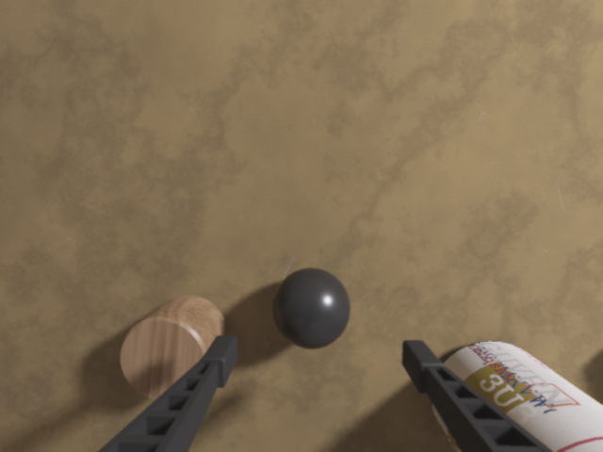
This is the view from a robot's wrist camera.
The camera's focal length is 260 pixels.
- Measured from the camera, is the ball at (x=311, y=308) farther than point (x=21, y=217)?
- no
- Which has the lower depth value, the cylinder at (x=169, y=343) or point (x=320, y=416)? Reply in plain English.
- Of the cylinder at (x=169, y=343) and point (x=320, y=416), the camera is closer to the cylinder at (x=169, y=343).
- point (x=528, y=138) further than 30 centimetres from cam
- no
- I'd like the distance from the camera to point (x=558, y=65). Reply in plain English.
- The depth of point (x=558, y=65) is 14.0 centimetres.
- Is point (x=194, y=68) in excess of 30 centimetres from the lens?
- no
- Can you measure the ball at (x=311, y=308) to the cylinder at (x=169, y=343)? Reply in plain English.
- The vector from the ball at (x=311, y=308) to the cylinder at (x=169, y=343) has a length of 7.2 centimetres.
